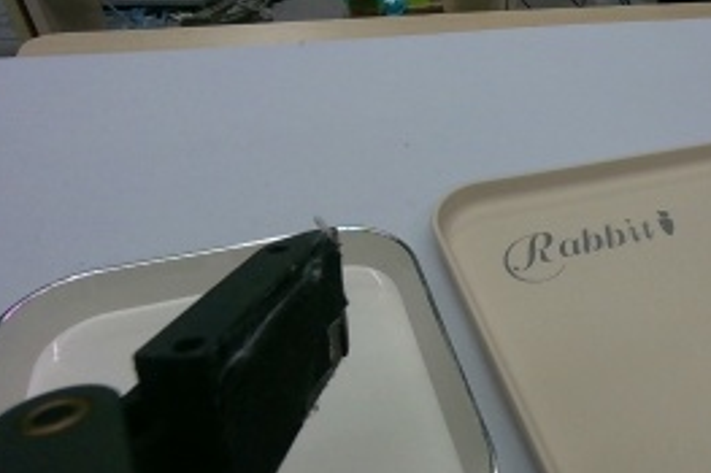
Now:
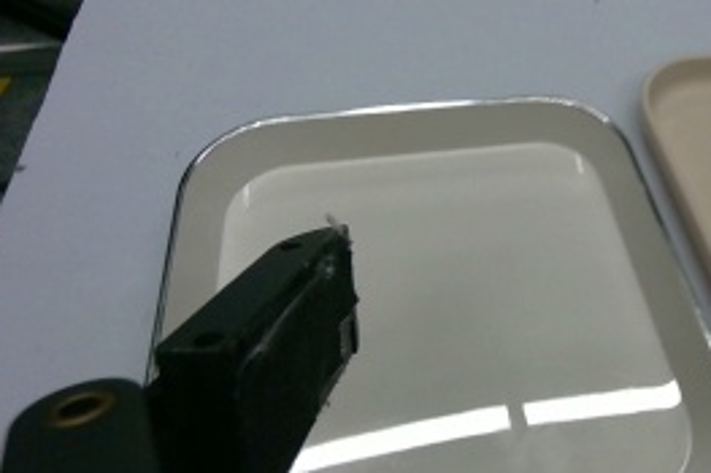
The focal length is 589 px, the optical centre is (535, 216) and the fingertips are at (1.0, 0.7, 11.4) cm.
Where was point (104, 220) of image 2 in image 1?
out of view
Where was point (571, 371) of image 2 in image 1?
[363, 460]
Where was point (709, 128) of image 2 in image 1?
[496, 237]
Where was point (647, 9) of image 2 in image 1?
[445, 147]
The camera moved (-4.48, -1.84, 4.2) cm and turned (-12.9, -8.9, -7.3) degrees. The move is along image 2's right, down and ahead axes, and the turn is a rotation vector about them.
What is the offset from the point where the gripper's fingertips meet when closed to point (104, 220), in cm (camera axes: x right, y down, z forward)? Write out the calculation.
In image 1: out of view, so can't triangulate
Depth by eye ≈ 19.7 cm
Right of the camera ≈ -14.6 cm
Down from the camera ≈ 0.1 cm
From the fingertips = (right, down, depth) − fingertips = (-14.6, 0.1, 19.7) − (1.0, 0.7, 11.4) = (-15.6, -0.6, 8.3) cm
Between the fingers? no
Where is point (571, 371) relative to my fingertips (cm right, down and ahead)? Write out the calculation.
In image 1: (363, 460)
Lens distortion: small
Corrected for the turn = (363, 460) rotated by (12.9, 8.9, 7.3) degrees = (447, 295)
Shift in x = 447 − 571 = -124 px
Pixels from centre = 447 − 535 = -88 px
Depth = (focal length × move right − pixels from centre × move ahead) / shift = (589 × (-4.48) − (-88) × 4.2) / (-124) = (-2638.72 − (-369.6)) / (-124) = -2269.12 / (-124) = 18.3 cm
Right of the camera = (x − centre x) × depth / focal length = (571 − 535) × 18.3 / 589 = 1.1 cm
Down from the camera = (y − centre y) × depth / focal length = (371 − 216) × 18.3 / 589 = 4.8 cm
From the fingertips = (right, down, depth) − fingertips = (1.1, 4.8, 18.3) − (1.0, 0.7, 11.4) = (0.1, 4.1, 6.9) cm
Between the fingers? no
